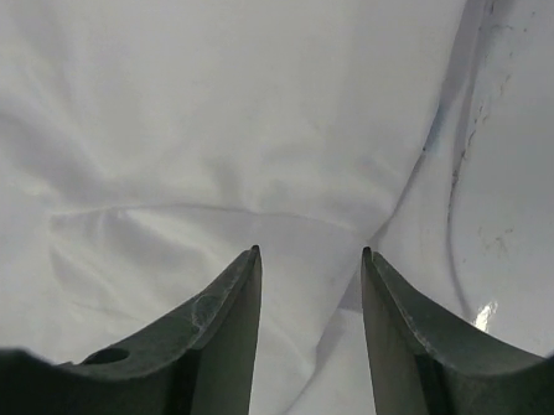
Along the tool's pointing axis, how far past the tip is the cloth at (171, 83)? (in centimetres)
About 12.0 cm along the axis.
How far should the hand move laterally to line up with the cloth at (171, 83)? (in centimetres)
Best guess: 7.0 cm left.
